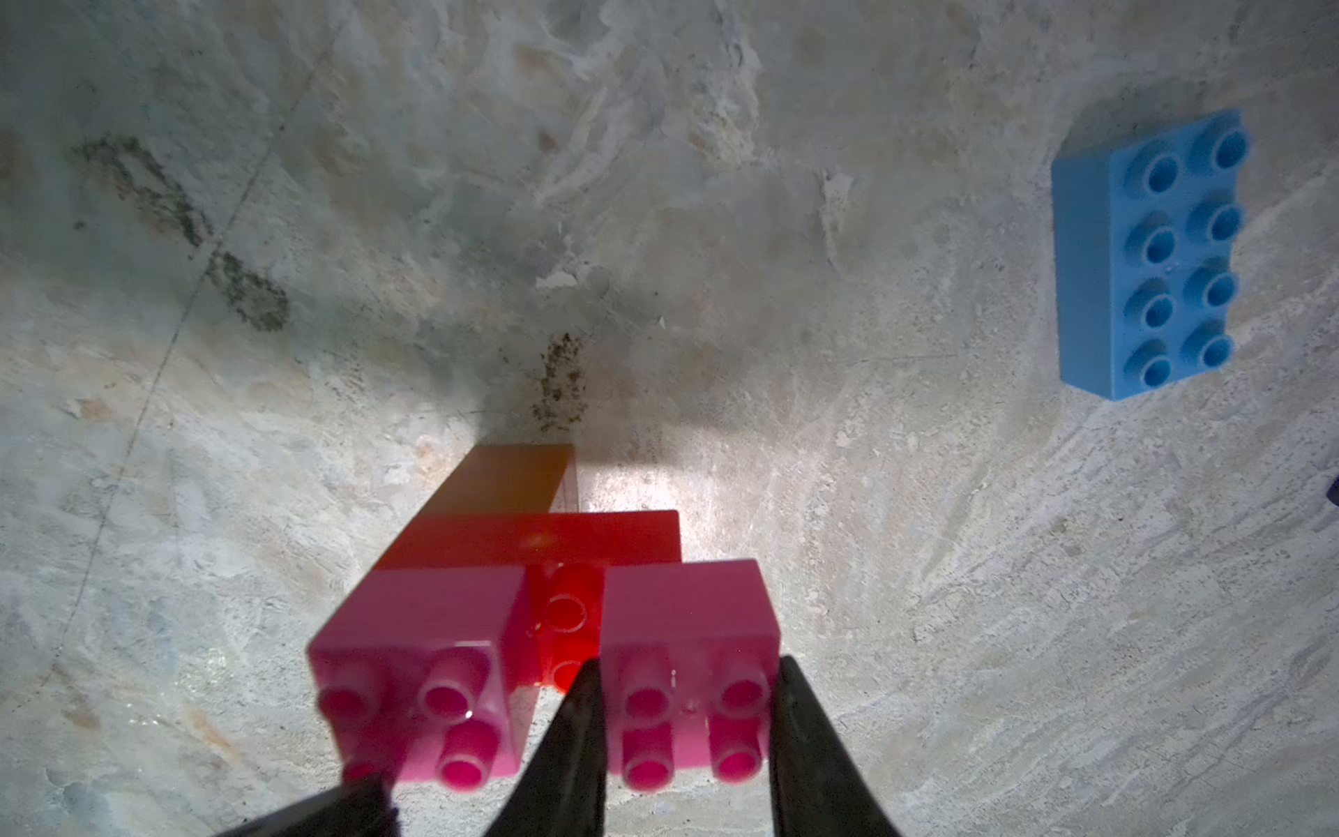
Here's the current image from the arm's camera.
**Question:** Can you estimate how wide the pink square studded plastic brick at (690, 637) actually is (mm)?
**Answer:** approximately 30 millimeters

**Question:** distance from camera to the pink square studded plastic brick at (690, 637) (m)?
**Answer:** approximately 0.079 meters

